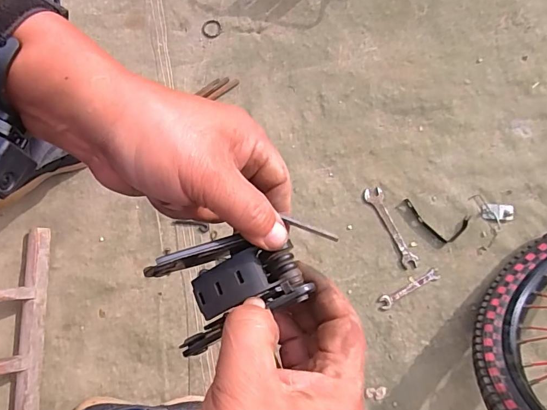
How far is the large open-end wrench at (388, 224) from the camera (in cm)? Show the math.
Edge pixels: (368, 188), (412, 270)
Actual span parallel to the image plane ≈ 16.4 cm
Apparent span = √((412 − 368)² + (270 − 188)²) = 93 px
Focal length ≈ 410 px
Distance from the camera = focal length × actual span / apparent span = 410 × 16.4 / 93 = 72.3 cm
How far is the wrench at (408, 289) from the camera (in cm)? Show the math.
Edge pixels: (377, 307), (436, 270)
Actual span parallel to the image plane ≈ 12.0 cm
Apparent span = √((436 − 377)² + (307 − 270)²) = 70 px
Distance from the camera = focal length × actual span / apparent span = 410 × 12.0 / 70 = 70.3 cm
